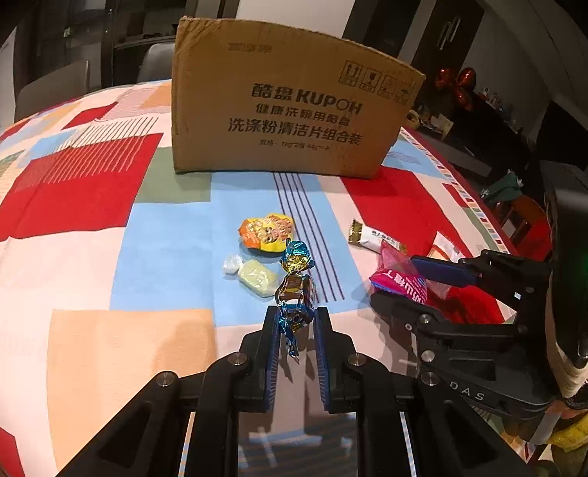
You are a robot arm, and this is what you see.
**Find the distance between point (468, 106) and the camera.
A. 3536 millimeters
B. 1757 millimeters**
B

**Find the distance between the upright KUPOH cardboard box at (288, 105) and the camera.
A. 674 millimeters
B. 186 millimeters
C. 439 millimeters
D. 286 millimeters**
B

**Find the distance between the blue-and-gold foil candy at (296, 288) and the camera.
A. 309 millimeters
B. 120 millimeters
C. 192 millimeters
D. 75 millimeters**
B

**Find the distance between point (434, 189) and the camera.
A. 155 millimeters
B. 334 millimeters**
B

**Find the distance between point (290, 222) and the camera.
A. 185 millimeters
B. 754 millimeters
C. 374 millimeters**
A

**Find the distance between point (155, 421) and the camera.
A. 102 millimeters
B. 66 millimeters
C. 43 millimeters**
C

